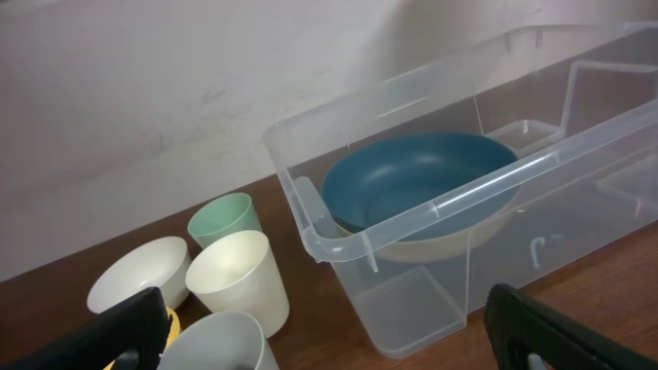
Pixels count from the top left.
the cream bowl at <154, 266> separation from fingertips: 17 in
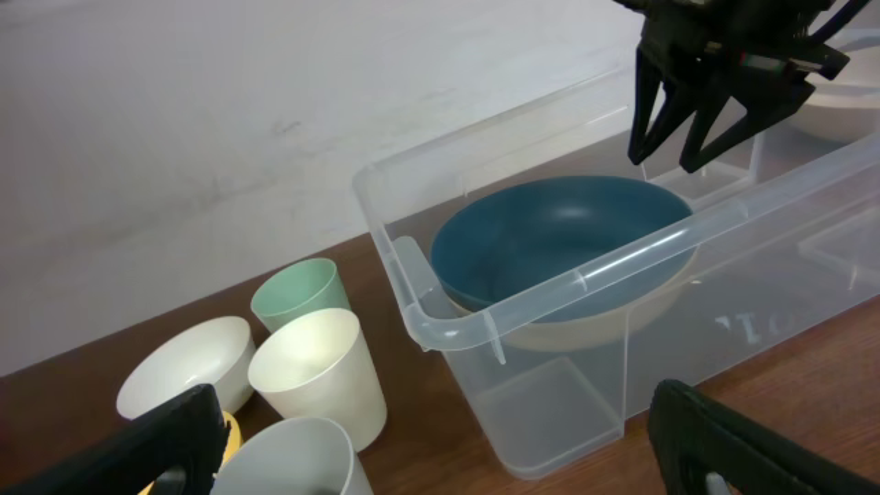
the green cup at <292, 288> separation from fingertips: 13 in
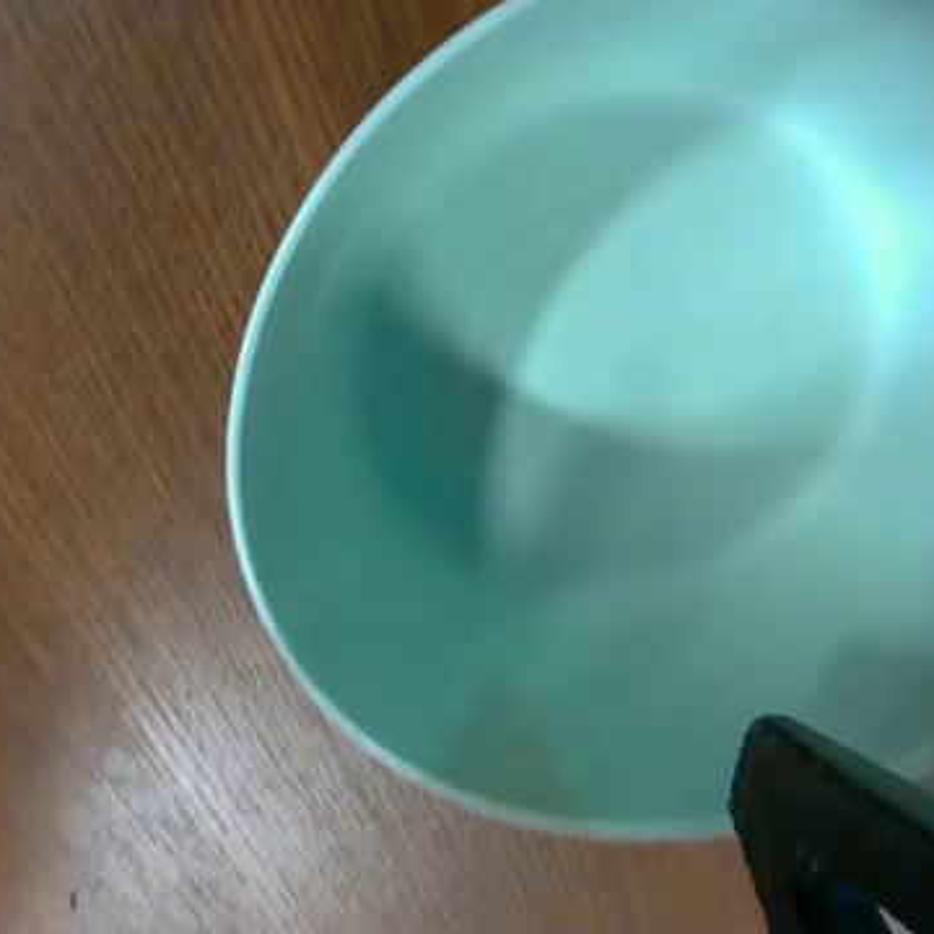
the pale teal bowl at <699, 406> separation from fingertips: 4 in
